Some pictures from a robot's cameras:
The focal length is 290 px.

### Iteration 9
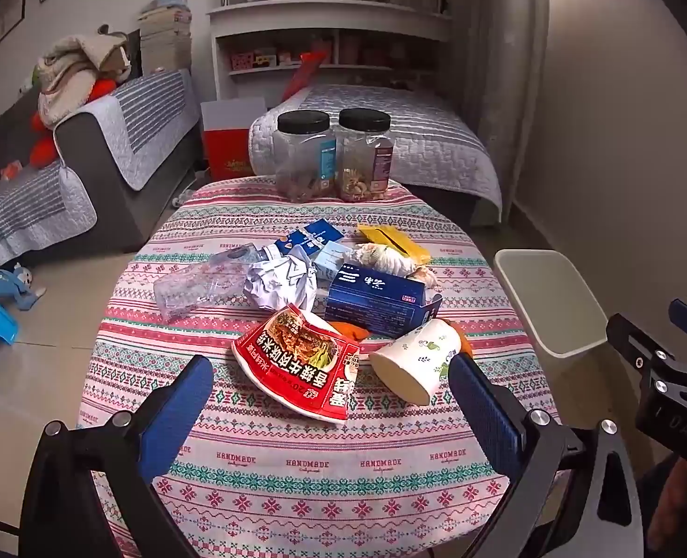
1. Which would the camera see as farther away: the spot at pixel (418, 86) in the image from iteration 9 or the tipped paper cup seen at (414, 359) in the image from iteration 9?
The spot at pixel (418, 86) in the image from iteration 9.
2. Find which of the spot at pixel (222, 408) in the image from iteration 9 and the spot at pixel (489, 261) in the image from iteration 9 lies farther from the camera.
The spot at pixel (489, 261) in the image from iteration 9.

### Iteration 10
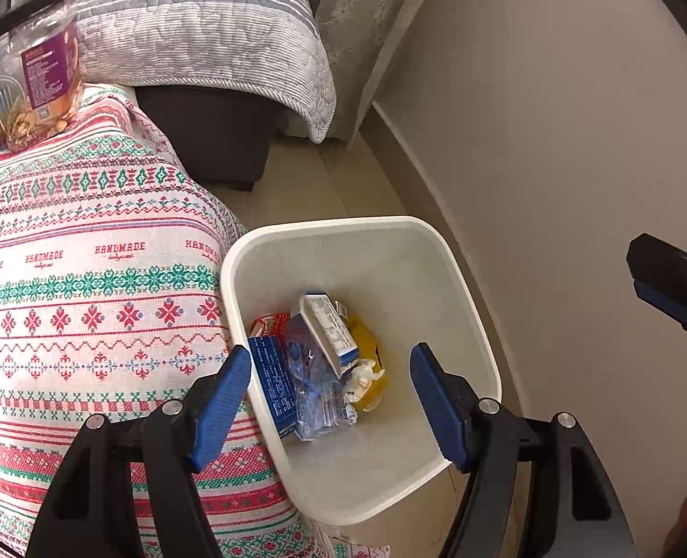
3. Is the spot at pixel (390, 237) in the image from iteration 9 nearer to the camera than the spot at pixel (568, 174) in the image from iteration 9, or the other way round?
The spot at pixel (390, 237) in the image from iteration 9.
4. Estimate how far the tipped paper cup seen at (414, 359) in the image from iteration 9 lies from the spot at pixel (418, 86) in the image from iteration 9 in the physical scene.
1.182 m.
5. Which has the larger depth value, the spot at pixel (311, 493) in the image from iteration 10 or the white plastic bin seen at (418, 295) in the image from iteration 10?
The white plastic bin seen at (418, 295) in the image from iteration 10.
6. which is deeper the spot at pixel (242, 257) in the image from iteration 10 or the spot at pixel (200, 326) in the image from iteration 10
The spot at pixel (242, 257) in the image from iteration 10.
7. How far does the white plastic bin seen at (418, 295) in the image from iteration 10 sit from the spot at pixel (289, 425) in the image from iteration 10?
0.216 m.
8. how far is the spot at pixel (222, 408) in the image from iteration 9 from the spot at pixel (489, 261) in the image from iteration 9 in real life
0.851 m.
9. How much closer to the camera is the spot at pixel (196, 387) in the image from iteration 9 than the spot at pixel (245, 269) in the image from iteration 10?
0.116 m.
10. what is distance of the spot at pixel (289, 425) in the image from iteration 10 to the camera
0.308 m.
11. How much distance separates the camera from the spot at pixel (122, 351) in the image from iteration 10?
0.134 m.
